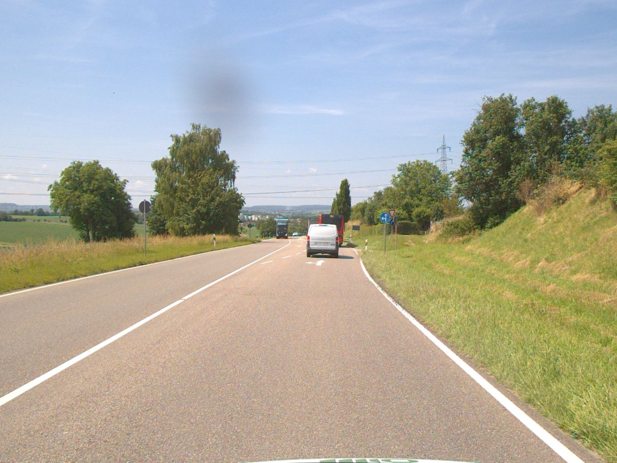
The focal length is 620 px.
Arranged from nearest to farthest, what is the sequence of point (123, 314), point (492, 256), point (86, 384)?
point (86, 384) → point (123, 314) → point (492, 256)

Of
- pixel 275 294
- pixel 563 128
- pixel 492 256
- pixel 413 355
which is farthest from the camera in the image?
pixel 563 128

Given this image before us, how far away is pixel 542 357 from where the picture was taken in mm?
6500

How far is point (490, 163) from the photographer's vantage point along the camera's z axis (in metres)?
50.5

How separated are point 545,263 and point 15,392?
15.1 metres

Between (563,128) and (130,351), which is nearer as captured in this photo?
(130,351)

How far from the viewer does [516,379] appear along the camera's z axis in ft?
20.5

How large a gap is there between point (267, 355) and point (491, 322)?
316 cm

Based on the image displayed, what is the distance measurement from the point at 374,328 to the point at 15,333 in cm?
529

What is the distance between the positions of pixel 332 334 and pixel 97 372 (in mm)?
3704

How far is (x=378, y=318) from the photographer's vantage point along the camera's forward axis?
10925 mm

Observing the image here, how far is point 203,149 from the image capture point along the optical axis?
80551mm

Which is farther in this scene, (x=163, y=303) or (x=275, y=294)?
(x=275, y=294)

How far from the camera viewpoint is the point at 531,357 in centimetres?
654

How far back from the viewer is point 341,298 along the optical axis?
46.0ft

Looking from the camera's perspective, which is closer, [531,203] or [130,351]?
[130,351]

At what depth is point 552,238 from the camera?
20170 mm

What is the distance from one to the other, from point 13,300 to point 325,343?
304 inches

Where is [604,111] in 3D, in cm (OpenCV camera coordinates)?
(2385, -922, 4920)

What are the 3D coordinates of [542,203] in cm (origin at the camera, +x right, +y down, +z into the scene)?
(947, -108, 2479)

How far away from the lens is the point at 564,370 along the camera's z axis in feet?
19.5

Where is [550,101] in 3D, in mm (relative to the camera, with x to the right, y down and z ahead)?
(19009, -9742, 48027)

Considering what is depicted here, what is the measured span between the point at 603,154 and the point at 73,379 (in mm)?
16481
